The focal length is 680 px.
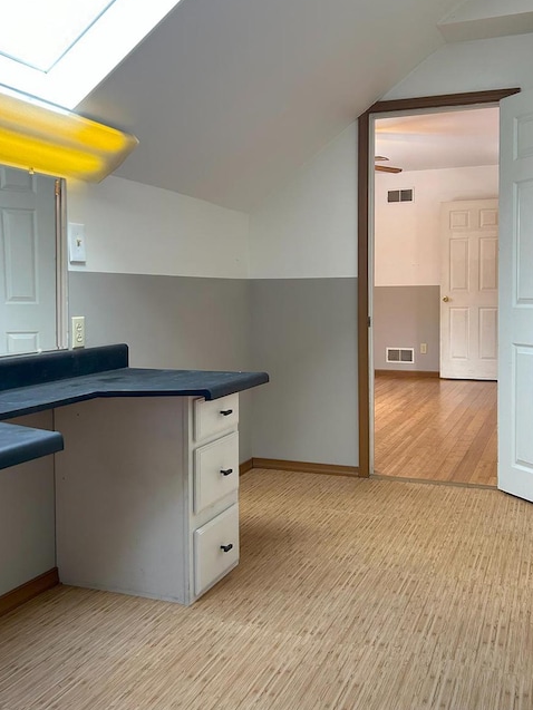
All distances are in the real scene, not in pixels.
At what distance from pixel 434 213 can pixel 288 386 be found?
481cm

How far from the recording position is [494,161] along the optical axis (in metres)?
7.45

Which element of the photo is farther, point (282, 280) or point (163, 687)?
point (282, 280)

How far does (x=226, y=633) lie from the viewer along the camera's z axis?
2.22m

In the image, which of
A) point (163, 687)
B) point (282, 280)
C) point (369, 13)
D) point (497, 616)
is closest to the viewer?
point (163, 687)

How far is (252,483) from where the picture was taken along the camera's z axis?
3923 mm

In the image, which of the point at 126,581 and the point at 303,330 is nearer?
the point at 126,581

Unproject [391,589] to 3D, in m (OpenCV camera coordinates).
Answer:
(0.46, 0.85, 2.53)

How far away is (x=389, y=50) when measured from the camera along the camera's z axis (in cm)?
336

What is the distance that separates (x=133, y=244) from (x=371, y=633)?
180cm

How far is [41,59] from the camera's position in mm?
2260

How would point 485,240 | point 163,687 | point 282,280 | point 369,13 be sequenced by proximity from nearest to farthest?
1. point 163,687
2. point 369,13
3. point 282,280
4. point 485,240

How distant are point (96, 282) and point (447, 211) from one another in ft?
19.6

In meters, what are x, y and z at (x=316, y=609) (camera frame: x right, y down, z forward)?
(0.17, 0.87, 2.38)

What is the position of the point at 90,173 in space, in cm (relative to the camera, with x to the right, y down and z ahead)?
(-67, -70, 259)

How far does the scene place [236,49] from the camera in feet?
8.45

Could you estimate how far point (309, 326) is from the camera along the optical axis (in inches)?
159

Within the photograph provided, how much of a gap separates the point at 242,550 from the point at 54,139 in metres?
1.77

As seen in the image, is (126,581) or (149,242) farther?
(149,242)

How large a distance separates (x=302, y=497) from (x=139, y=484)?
1372mm

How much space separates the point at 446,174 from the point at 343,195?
15.1 ft

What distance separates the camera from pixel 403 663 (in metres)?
2.03

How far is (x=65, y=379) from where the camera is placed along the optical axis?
250 centimetres
